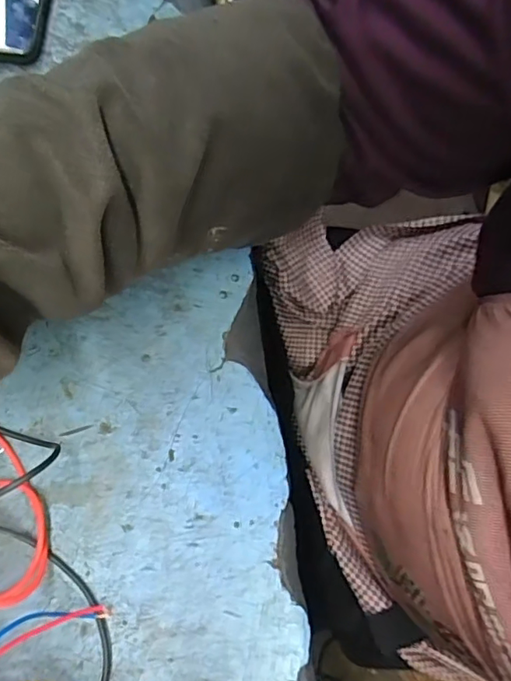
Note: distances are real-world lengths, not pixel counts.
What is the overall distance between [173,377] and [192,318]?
0.035m

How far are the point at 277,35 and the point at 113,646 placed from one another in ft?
0.955

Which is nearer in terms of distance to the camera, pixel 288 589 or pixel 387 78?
pixel 387 78

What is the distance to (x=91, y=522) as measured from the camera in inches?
10.16

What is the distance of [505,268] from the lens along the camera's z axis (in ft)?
0.943

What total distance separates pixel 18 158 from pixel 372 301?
0.426 metres

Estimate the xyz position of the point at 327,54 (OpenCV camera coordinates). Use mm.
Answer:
(26, -126, 252)

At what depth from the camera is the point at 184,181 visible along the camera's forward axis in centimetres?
22.2

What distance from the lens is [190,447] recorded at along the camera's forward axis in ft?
0.913

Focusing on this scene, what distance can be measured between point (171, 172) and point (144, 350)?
0.344ft

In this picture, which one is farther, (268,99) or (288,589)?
(288,589)

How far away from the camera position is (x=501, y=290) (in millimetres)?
293

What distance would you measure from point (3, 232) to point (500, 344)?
0.775 ft

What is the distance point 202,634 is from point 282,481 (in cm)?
8.3

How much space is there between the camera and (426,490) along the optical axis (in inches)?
14.39

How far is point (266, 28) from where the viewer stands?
0.247m

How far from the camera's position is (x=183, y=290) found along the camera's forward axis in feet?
0.988

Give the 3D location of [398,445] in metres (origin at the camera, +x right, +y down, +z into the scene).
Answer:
(0.084, 0.070, 0.389)

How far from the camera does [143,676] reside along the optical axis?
24.6cm

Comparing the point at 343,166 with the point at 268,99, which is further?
the point at 343,166

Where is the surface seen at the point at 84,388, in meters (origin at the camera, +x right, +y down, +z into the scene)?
(-0.095, 0.026, 0.274)
